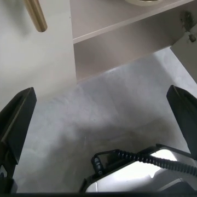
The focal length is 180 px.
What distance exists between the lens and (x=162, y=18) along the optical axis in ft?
2.17

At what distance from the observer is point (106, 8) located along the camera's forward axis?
0.35 m

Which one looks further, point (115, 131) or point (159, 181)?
point (115, 131)

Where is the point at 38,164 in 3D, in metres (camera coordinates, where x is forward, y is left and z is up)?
(0.659, 0.228, -0.249)

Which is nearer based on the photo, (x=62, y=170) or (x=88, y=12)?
(x=88, y=12)

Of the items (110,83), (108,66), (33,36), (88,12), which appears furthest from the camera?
(110,83)

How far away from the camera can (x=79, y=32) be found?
13.29 inches

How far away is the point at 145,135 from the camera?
72.3 centimetres

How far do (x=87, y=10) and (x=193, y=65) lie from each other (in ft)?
1.49

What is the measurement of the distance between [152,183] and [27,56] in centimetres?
47.1

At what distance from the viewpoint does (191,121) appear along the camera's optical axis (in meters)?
0.11

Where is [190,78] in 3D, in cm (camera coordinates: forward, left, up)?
(79.0, -39.5, 8.9)

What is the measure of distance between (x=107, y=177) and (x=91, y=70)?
34.7cm

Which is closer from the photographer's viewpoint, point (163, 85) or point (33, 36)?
point (33, 36)

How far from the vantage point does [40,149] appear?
668 mm

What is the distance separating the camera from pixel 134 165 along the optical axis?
0.47 m

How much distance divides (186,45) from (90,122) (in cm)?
43.6

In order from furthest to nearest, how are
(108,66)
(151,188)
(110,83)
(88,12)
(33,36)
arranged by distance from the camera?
(110,83), (108,66), (151,188), (88,12), (33,36)

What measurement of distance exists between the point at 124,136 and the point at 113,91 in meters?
0.18

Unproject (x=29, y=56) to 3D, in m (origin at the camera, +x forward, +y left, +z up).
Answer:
(0.244, 0.096, 0.059)

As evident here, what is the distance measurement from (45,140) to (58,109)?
0.421ft

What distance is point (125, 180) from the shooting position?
48.0 cm

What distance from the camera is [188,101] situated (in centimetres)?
11.4
